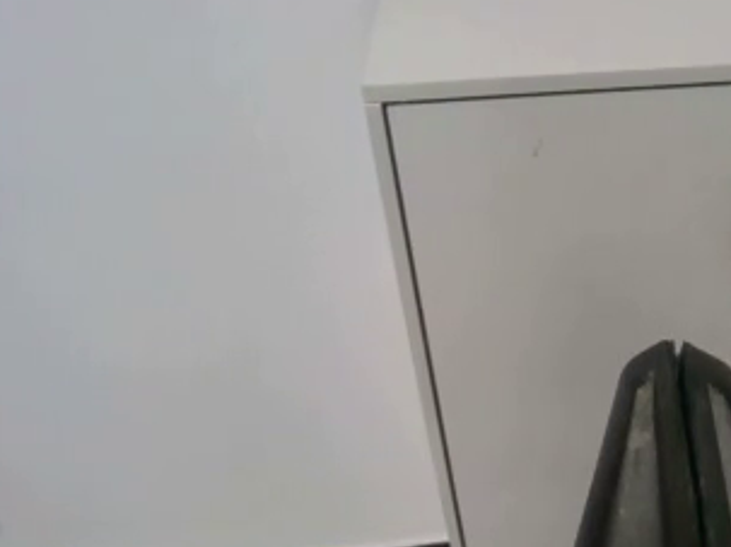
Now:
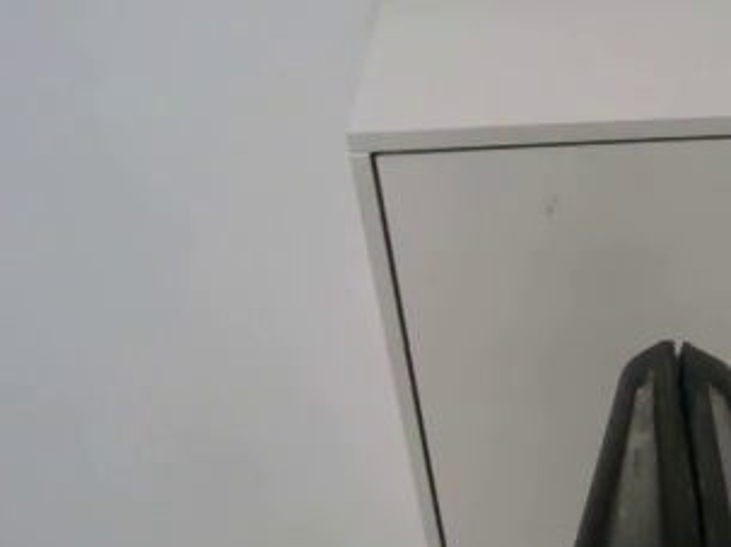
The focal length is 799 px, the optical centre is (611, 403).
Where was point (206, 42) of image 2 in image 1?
[226, 28]
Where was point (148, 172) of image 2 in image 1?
[174, 148]
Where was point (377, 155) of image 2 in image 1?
[388, 105]
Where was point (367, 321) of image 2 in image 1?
[374, 285]
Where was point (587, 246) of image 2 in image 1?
[568, 185]
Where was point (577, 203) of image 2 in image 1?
[559, 146]
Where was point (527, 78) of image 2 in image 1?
[513, 43]
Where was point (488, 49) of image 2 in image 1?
[479, 22]
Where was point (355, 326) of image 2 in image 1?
[363, 290]
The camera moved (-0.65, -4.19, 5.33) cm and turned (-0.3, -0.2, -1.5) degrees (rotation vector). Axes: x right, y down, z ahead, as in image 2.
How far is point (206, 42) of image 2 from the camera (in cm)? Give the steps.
In image 1: (226, 28)
Lens distortion: small
Corrected for the turn = (226, 28) rotated by (0.3, 0.2, 1.5) degrees = (238, 14)
Shift in x = 238 - 206 = 32 px
Pixels from centre = 238 - 611 = -373 px
Depth = (focal length * move right - pixels from centre * move ahead) / shift = (799 * (-0.65) - (-373) * 5.33) / 32 = (-519.35 - (-1988.09)) / 32 = 1468.74 / 32 = 45.9 cm
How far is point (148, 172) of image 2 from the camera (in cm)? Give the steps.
In image 1: (174, 148)
Lens distortion: small
Corrected for the turn = (174, 148) rotated by (0.3, 0.2, 1.5) degrees = (184, 133)
Shift in y = 133 - 172 = -39 px
Pixels from centre = 133 - 403 = -270 px
Depth = (focal length * move down - pixels from centre * move ahead) / shift = (799 * (-4.19) - (-270) * 5.33) / (-39) = (-3347.81 - (-1439.1)) / (-39) = -1908.71 / (-39) = 48.9 cm
